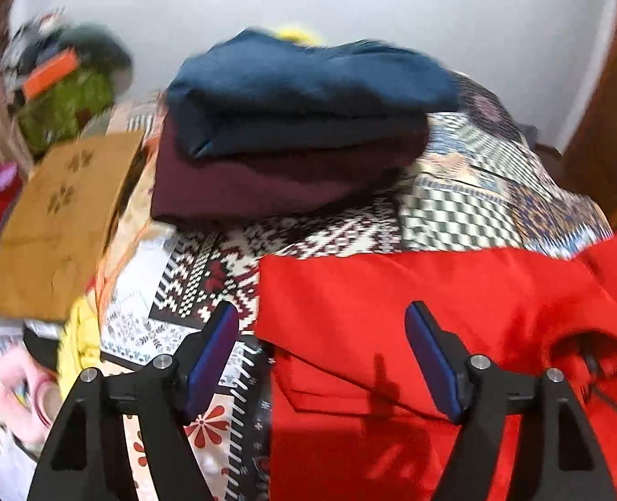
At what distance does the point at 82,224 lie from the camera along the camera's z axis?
0.380 meters

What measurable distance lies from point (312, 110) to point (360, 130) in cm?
4.5

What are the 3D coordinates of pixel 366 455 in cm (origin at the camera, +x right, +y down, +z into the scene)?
(3.5, 13.5, 14.3)

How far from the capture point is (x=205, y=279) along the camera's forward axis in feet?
0.744

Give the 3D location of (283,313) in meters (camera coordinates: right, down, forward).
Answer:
(-0.017, 0.044, 0.192)

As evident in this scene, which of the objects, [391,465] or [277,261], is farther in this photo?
[277,261]

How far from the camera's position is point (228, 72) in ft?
0.536

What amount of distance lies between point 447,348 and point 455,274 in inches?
6.27

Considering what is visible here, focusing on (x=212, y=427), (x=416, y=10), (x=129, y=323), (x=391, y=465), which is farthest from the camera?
(x=416, y=10)

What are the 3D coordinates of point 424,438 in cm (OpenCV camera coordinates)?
(7.6, 12.9, 14.6)

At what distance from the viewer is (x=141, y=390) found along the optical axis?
0.198 ft

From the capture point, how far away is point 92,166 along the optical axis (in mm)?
469

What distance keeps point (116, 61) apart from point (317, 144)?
57.45 inches

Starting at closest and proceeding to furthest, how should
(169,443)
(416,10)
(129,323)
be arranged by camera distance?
(169,443)
(129,323)
(416,10)

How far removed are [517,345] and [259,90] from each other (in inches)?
11.14

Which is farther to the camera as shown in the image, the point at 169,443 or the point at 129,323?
the point at 129,323

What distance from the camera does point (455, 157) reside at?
350mm

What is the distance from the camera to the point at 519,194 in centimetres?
35.5

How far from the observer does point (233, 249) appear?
0.837 feet

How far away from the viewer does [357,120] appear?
20.3 centimetres

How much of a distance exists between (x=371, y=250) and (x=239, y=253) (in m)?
0.125

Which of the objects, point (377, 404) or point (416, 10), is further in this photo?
point (416, 10)

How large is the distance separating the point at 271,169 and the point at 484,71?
1637 millimetres
